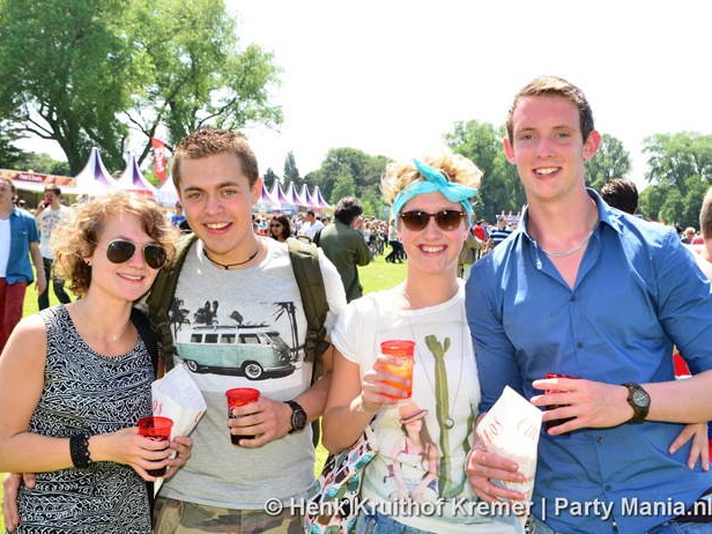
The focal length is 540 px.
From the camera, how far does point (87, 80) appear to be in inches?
1342

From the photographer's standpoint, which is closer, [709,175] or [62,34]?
[62,34]

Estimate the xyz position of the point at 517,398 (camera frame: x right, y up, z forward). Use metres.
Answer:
(0.58, -0.47, 1.91)

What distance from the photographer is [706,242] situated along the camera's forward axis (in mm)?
3413

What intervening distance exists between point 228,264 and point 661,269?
1935mm

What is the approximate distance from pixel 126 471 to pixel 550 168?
2284mm

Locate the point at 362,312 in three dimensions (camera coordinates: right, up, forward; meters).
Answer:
(0.03, -0.21, 2.45)

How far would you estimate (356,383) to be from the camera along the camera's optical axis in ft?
7.95

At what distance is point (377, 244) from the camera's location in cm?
3283

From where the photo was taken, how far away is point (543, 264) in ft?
7.31

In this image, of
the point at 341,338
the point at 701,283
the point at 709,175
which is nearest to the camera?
the point at 701,283

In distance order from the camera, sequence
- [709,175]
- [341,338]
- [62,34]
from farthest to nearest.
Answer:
[709,175] > [62,34] > [341,338]

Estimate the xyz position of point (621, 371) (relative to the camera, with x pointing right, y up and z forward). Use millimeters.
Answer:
(1008, -397, 2030)

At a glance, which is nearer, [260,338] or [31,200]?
[260,338]

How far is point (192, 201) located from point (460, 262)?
9533 mm

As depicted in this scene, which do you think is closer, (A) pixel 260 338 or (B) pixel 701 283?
(B) pixel 701 283

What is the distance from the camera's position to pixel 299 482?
2568mm

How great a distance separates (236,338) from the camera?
2.56 meters

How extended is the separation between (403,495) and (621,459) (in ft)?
2.78

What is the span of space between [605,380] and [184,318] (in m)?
1.89

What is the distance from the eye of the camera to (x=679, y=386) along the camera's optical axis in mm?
1934

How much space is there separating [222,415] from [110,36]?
3958 cm

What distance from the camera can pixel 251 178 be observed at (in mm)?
2777
